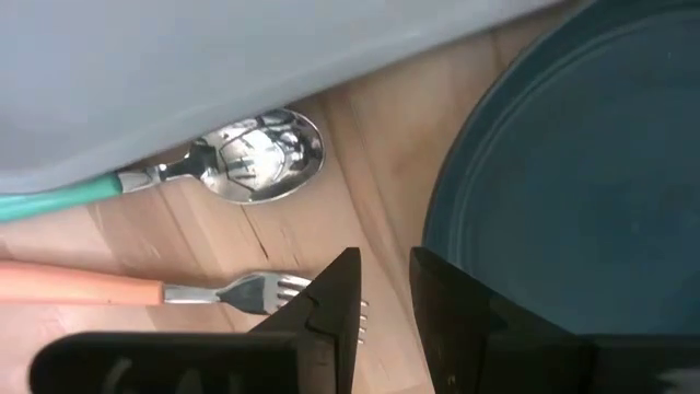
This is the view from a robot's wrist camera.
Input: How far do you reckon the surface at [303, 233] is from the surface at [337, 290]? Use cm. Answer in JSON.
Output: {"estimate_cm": 9.1}
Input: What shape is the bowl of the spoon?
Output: Oval
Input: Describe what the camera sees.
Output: A spoon with a teal handle and a fork with an orange handle lie on a light wooden surface. A dark teal plate is on the right, and a pale grey object with a smooth surface covers the upper left. The black jaws of a gripper reach in from the bottom, partly covering the fork.
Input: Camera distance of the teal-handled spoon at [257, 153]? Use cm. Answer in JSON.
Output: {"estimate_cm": 13.5}
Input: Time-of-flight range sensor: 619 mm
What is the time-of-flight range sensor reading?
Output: 619 mm
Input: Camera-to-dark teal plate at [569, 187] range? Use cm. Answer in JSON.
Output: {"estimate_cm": 14.8}
